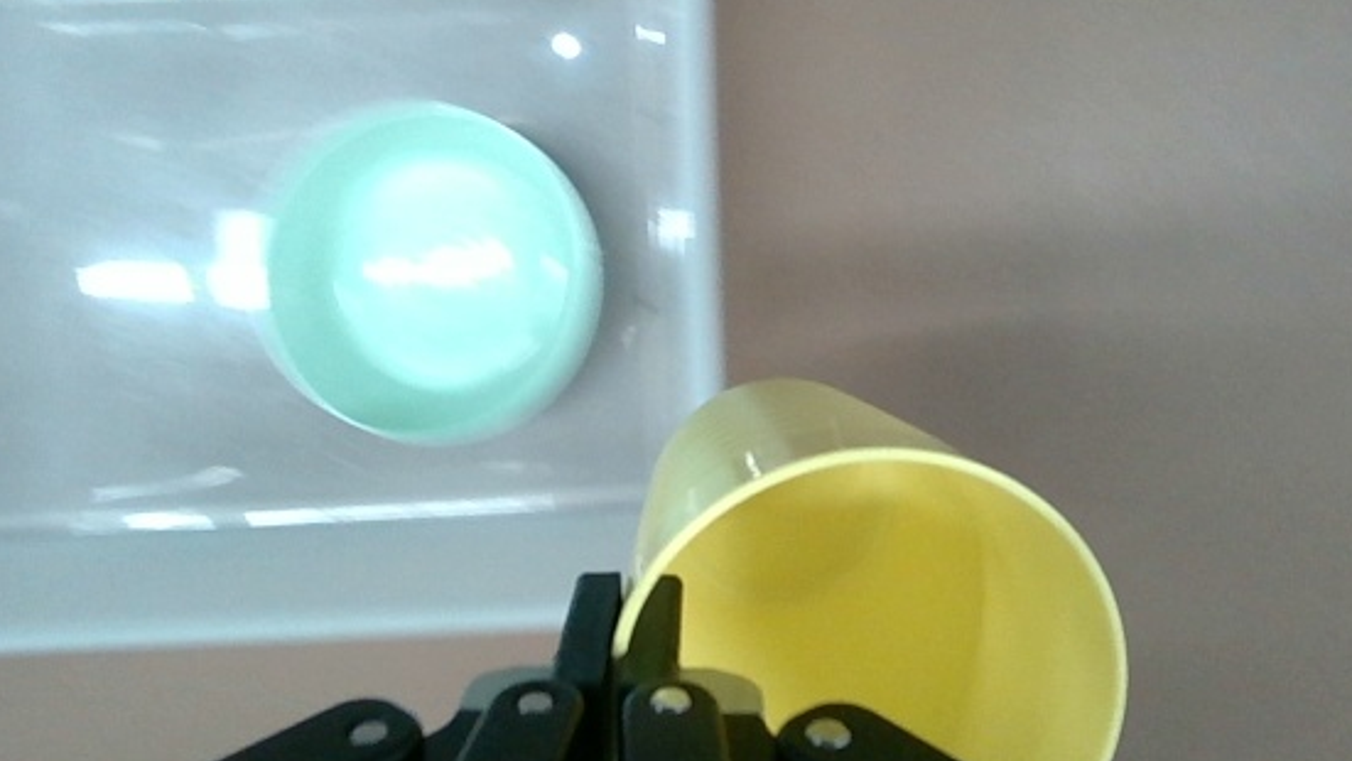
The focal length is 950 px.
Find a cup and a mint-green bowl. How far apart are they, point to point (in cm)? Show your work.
Cup: pixel (860, 565), depth ≈ 22.2 cm
Mint-green bowl: pixel (435, 254), depth ≈ 38.2 cm
Difference across the image ≈ 16.3 cm
Depth difference = 38.2 - 22.2 = 16.0 cm
Distance = √(difference across the image² + depth difference²) = √(16.3² + 16.0²) = 22.8 cm
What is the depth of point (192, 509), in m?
0.385
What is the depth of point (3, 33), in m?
0.369
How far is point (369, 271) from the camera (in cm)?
38.2
